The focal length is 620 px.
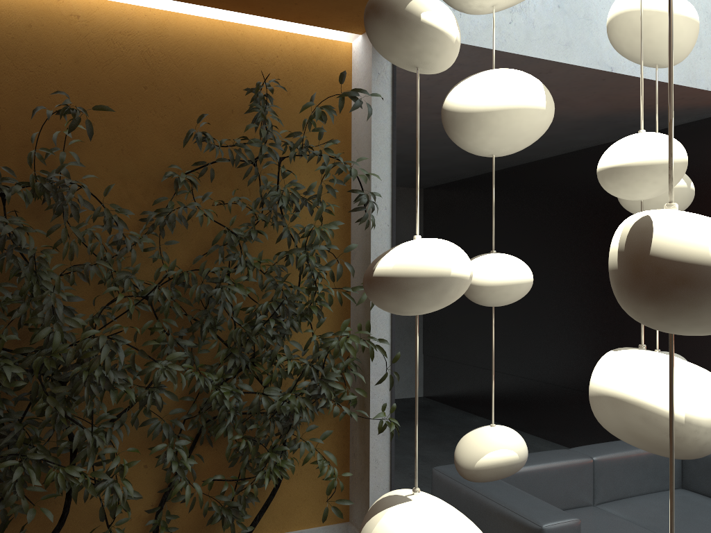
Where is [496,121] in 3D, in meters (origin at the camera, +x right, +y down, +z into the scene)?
(0.15, -0.15, 0.64)

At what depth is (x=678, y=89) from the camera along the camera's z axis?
4152 millimetres

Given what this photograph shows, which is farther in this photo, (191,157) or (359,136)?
(359,136)

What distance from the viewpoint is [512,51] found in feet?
11.5

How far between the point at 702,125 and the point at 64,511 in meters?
5.11

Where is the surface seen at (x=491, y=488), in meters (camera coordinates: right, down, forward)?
(0.68, 1.11, 3.07)

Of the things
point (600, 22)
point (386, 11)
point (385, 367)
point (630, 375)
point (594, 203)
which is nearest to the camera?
point (386, 11)

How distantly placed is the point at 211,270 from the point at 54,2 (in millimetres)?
1392

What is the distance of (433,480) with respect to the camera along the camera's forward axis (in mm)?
3409

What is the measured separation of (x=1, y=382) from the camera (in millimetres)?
2235

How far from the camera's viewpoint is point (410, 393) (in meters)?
8.78

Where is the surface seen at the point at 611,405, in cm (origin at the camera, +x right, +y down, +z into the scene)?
(21, 12, 51)

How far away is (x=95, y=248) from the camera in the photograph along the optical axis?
2.82 metres

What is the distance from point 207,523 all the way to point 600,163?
2731mm

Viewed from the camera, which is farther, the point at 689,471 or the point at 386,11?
the point at 689,471

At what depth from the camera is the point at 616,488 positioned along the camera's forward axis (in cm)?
371

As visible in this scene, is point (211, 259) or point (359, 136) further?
point (359, 136)

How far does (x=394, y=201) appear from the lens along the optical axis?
317 centimetres

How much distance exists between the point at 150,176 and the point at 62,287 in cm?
66

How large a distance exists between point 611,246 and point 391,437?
2714 millimetres

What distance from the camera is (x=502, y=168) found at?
724 cm

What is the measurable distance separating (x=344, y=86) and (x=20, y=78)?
1558 mm

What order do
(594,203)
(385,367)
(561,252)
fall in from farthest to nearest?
(561,252), (594,203), (385,367)
